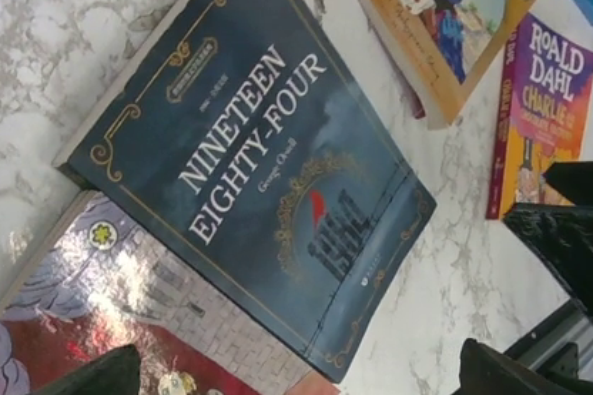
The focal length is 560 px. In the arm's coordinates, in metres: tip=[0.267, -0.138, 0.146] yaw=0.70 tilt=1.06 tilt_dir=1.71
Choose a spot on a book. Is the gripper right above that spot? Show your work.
Book: at (235, 137)
Going straight down, the gripper lands at: (96, 315)
Gap right in the image ≈ 0.069 m
Gap up in the image ≈ 0.085 m
Image right, in the arm's axes = (cos(yaw), sin(yaw)) = (cos(0.70), sin(0.70)) = (0.765, 0.644)
Image up, in the arm's axes = (-sin(yaw), cos(yaw)) = (-0.644, 0.765)
Move = gap right * image right + gap up * image up = 0.069 * (0.765, 0.644) + 0.085 * (-0.644, 0.765) = (-0.002, 0.109) m
Target = tip + move = (0.267, -0.138) + (-0.002, 0.109) = (0.265, -0.029) m
Length of the move = sqrt((-0.002)^2 + 0.109^2) = 0.109 m
Lined up (within 0.02 m)? 0.109 >= 0.02, so no
